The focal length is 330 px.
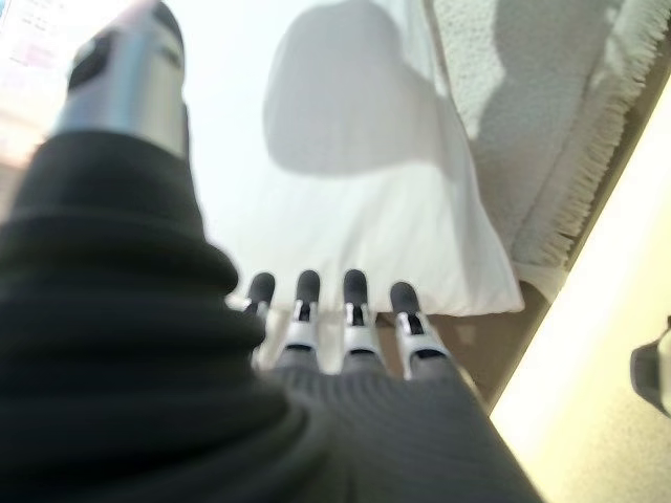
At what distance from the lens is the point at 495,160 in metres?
0.33

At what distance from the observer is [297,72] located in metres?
0.32

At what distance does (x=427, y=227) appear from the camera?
0.31 metres

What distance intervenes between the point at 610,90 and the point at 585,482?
0.46 meters

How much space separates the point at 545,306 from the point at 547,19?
30.1 cm

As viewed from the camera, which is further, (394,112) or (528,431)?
(528,431)

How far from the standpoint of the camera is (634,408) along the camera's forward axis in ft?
1.31

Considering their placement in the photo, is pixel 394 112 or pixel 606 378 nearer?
pixel 394 112

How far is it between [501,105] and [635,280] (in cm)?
31.0

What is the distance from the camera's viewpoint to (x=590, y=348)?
1.427 feet

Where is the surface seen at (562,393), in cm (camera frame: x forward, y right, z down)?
(43.7, 32.7, 21.2)

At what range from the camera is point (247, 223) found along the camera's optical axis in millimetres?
341

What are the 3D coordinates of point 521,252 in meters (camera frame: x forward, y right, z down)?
(0.345, 0.217, 0.022)

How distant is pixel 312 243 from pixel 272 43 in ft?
0.69

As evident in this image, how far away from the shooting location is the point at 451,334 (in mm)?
359

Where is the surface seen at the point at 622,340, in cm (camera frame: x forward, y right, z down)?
(42.3, 39.3, 13.8)

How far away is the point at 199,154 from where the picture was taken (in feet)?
1.20

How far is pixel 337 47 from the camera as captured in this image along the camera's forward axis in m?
0.31

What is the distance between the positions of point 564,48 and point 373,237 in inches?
10.27

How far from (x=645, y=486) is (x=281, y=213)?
517 mm
